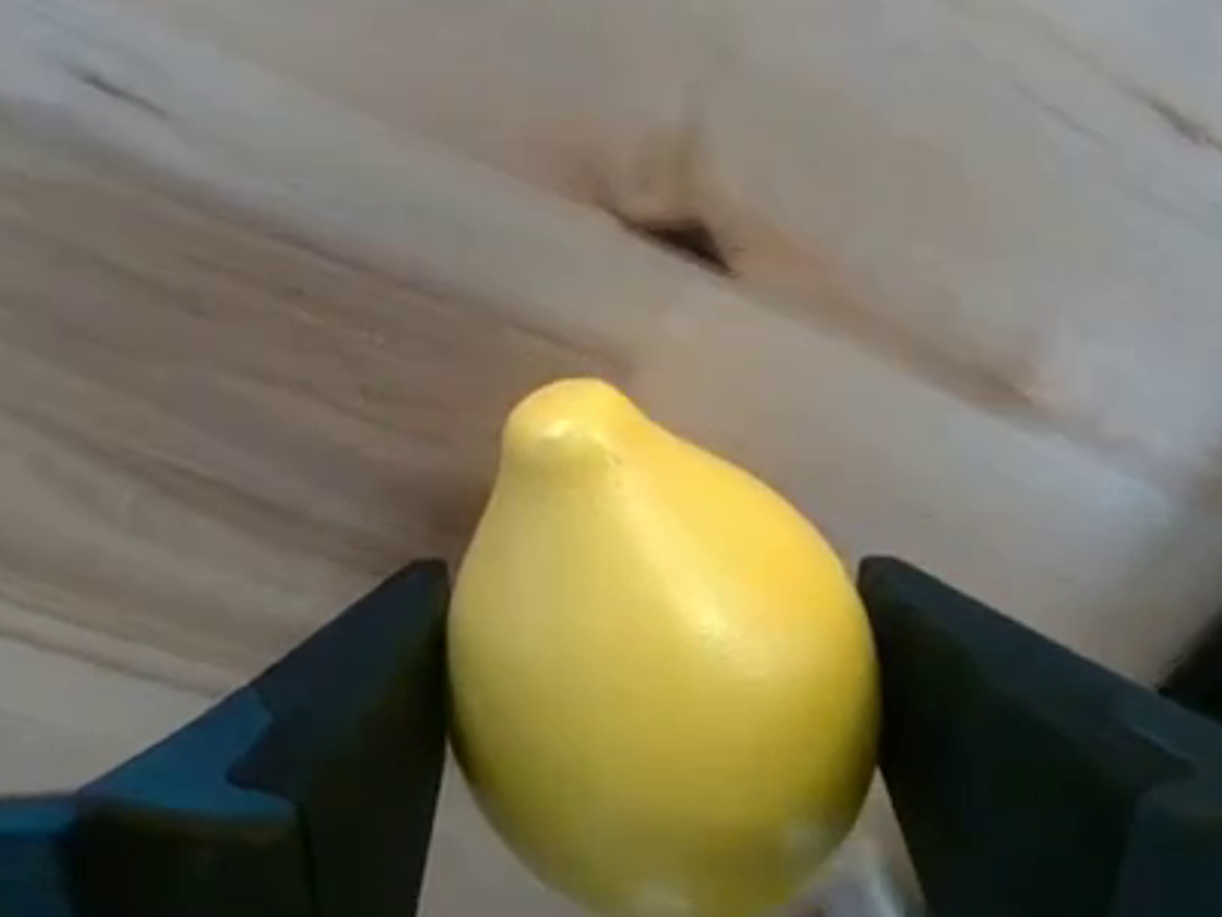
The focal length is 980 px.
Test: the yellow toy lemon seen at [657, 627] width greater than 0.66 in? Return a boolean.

True

